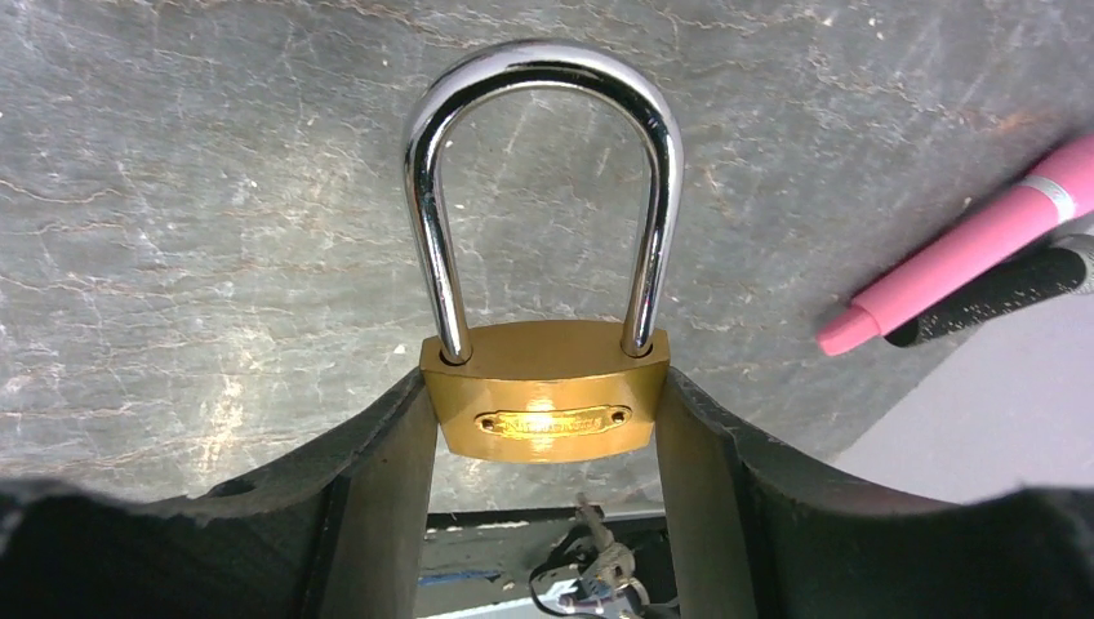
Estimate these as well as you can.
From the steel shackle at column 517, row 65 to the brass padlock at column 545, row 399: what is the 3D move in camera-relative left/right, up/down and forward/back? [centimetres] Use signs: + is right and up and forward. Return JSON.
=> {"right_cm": 0.3, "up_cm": -5.8, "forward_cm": 4.2}
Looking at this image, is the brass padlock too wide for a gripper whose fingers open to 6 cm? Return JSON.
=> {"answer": false}
